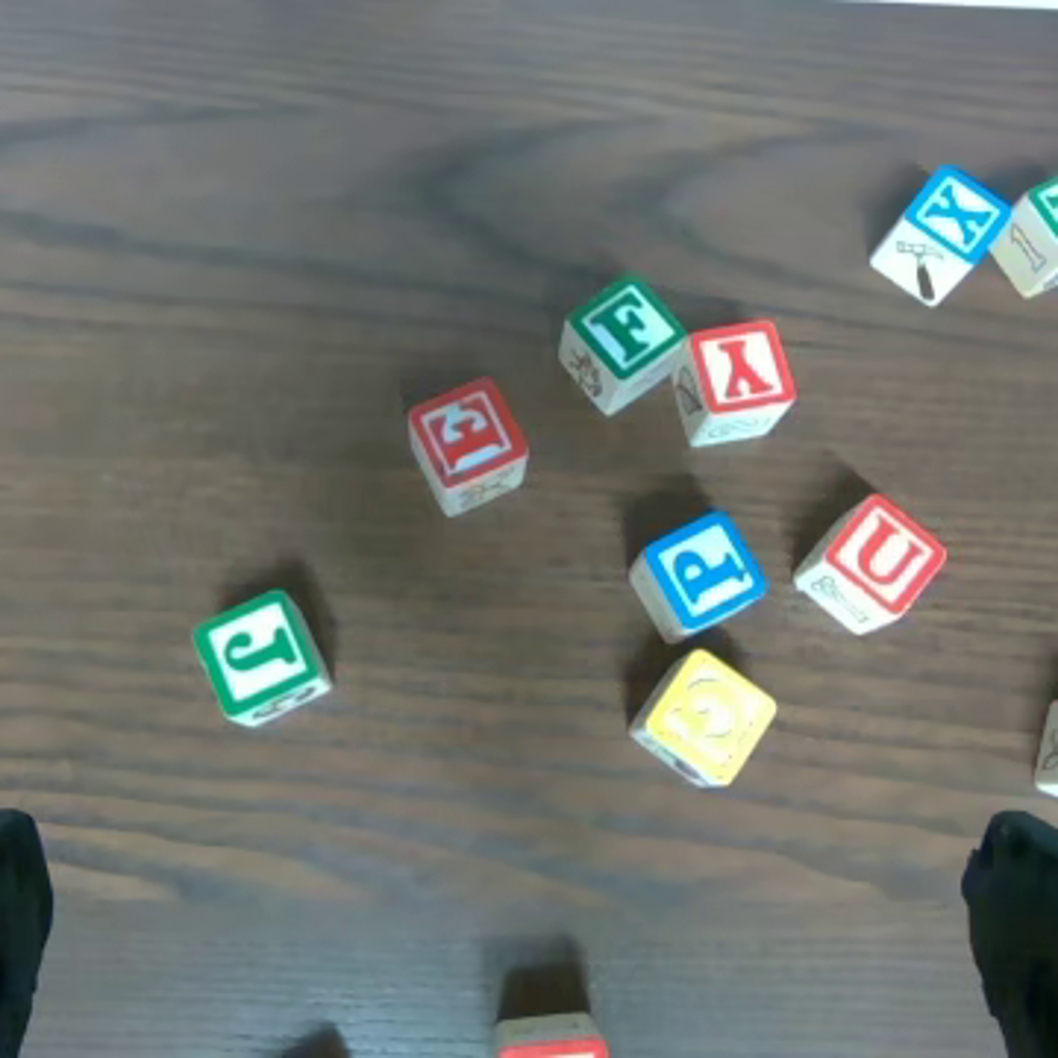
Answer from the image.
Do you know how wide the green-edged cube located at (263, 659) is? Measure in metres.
Probably around 0.031 m.

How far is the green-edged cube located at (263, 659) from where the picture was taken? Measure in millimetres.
Maybe 283 mm.

